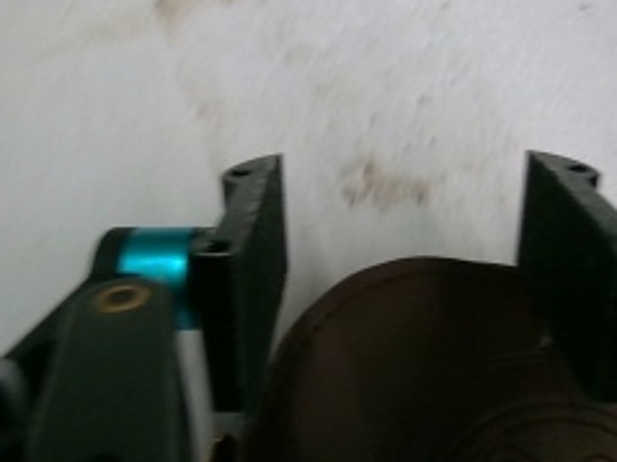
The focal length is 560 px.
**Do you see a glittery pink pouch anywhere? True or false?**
False

**dist pixel (582, 341) to pixel (427, 414), in millimetres?**
29 millimeters

**Say the depth of the brown leather pouch located at (406, 424). In millimetres, please.**
95 millimeters

